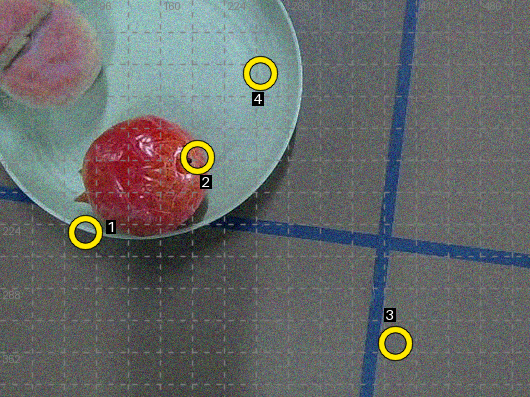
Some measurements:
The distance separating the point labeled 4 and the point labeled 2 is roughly 9.5 cm.
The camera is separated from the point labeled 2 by 33.2 cm.
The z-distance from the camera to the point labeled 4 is 38.4 cm.
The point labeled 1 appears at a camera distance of 38.6 cm.
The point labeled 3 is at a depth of 37.5 cm.
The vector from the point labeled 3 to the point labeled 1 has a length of 24.9 cm.
